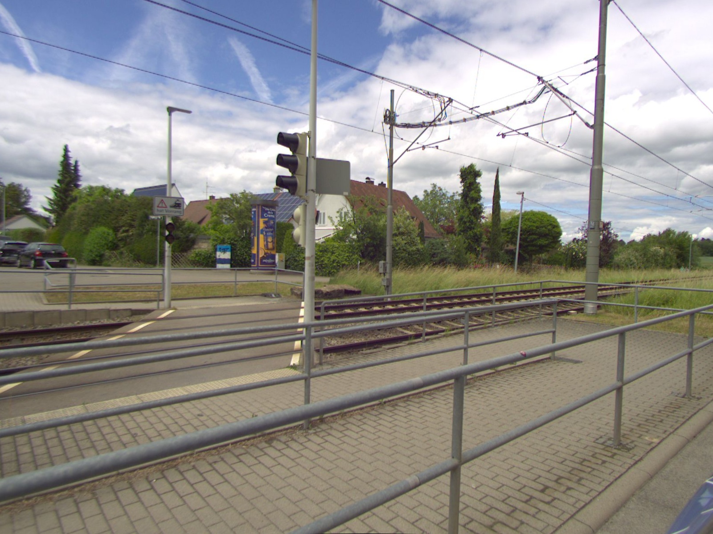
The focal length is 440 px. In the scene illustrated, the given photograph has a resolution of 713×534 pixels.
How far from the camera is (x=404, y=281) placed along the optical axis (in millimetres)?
21612

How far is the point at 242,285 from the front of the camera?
17611 millimetres

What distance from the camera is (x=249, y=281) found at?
18.4m

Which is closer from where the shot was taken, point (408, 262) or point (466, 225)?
point (408, 262)

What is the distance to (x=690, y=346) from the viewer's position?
7.58 meters

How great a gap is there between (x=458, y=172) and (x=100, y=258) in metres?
26.6

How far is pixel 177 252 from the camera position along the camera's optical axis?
27.3 m

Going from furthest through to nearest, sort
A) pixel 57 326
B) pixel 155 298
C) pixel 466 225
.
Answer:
1. pixel 466 225
2. pixel 155 298
3. pixel 57 326

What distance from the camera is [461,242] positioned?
109ft

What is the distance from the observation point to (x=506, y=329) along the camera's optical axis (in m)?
8.96

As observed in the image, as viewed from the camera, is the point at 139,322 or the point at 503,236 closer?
the point at 139,322

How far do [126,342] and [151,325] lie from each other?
1.93 m

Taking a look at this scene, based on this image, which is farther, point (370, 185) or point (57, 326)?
point (370, 185)

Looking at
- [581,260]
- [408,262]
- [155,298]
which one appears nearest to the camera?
[155,298]

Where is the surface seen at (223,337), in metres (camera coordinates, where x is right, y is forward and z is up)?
(-2.54, 8.56, -1.32)

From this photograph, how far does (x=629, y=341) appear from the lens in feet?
25.9

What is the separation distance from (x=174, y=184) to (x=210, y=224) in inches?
1642

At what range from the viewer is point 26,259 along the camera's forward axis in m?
24.9

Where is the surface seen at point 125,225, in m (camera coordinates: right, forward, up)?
(-14.69, 28.48, 2.57)

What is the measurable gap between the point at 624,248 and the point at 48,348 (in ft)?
224

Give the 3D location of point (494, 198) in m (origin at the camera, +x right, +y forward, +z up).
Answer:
(11.99, 38.07, 5.72)

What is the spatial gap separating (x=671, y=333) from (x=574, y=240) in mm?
44210

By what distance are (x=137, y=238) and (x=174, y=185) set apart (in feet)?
189
